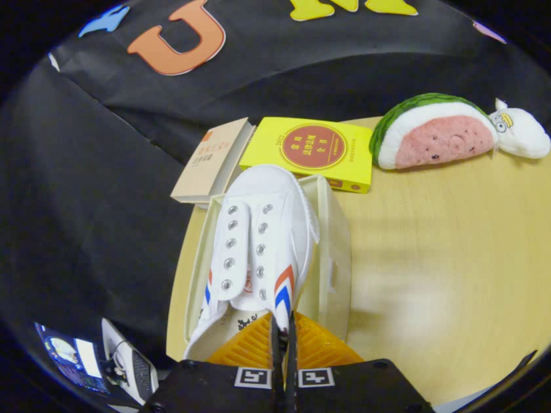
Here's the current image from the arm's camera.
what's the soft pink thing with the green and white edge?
it's a plush toy shaped like a watermelon slice.
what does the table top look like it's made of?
light wood or wood laminate
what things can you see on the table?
a shoe, a box, two books and plush toys
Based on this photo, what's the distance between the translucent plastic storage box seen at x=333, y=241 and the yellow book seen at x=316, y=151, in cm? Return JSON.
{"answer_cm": 25}
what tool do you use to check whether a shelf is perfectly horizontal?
a spirit level
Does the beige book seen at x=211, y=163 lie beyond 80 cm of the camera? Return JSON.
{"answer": false}
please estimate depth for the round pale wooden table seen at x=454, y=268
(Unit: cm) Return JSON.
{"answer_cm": 23}
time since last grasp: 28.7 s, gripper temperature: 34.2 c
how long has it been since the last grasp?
28.7 s
